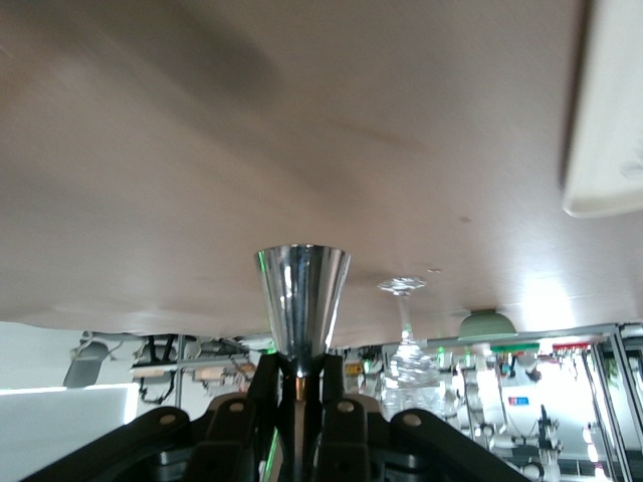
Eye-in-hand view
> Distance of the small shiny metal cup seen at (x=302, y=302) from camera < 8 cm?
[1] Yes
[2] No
2
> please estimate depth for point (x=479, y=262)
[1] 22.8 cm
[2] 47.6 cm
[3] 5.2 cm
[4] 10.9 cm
2
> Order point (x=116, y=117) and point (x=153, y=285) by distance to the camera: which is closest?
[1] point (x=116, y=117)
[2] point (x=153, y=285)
1
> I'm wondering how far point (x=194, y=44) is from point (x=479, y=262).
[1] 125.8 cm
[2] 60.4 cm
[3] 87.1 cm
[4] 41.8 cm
4
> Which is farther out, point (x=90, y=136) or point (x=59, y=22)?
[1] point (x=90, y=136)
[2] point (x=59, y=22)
1
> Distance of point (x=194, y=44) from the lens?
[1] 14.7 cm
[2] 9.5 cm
1
